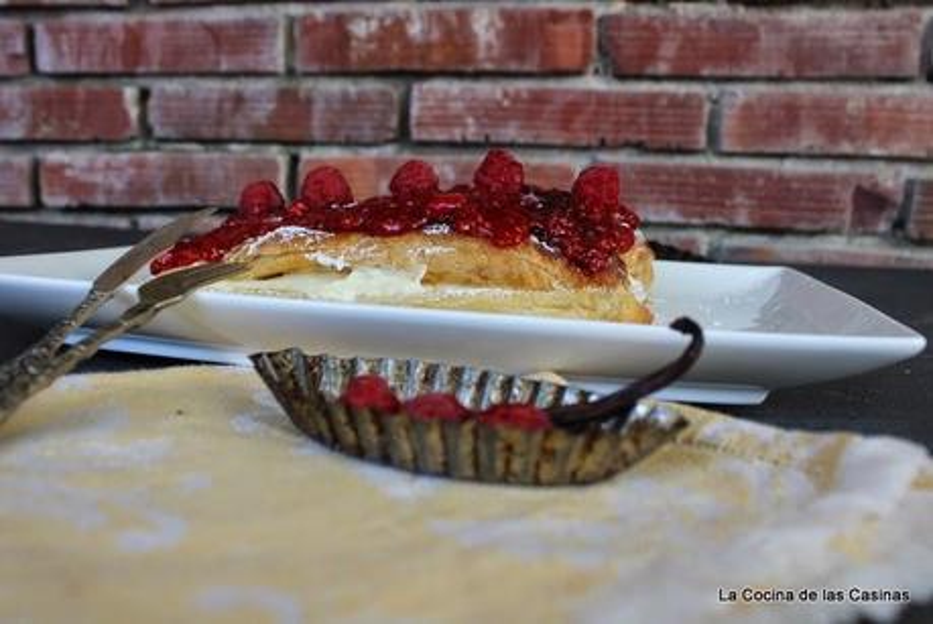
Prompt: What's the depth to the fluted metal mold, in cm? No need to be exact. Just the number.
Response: 41

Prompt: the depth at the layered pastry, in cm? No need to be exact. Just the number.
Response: 58

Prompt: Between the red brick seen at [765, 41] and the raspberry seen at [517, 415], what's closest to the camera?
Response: raspberry

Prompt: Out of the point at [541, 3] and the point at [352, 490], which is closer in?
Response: point at [352, 490]

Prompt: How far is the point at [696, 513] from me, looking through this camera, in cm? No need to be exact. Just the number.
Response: 40

